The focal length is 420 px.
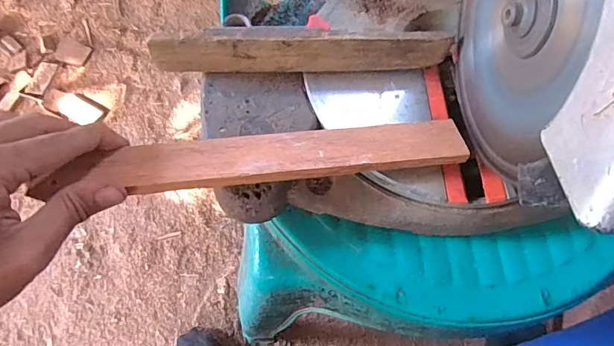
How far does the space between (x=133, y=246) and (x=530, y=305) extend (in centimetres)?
66.2

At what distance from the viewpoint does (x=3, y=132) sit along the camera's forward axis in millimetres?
224

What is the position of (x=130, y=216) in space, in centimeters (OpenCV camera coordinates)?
(-33.2, 8.2, 78.5)

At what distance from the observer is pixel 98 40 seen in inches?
39.41

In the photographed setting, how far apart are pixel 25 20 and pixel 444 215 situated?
1130 mm

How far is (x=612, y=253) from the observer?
1.063 ft

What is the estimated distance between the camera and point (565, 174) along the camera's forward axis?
0.18 meters

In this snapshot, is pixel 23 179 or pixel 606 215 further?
pixel 23 179

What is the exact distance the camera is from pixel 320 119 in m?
0.31

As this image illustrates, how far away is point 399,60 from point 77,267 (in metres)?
0.70

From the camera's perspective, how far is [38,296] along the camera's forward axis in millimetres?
736

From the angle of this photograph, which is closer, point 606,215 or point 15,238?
point 606,215

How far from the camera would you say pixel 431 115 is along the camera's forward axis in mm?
317

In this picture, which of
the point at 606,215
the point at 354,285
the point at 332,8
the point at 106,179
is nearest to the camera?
the point at 606,215

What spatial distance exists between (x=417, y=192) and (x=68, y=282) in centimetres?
69.7

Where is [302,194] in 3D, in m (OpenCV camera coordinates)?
(-0.004, 0.016, 0.314)

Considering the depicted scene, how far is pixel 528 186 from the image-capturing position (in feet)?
0.72

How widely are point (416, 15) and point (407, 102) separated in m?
0.07

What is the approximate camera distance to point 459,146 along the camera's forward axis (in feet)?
0.94

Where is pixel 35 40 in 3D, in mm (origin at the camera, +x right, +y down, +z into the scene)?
(-642, -313, 987)

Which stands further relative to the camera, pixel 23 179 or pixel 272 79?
pixel 272 79

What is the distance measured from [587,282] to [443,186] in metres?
0.14

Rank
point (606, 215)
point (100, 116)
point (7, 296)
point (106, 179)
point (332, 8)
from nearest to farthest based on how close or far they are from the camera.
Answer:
point (606, 215) < point (7, 296) < point (106, 179) < point (332, 8) < point (100, 116)
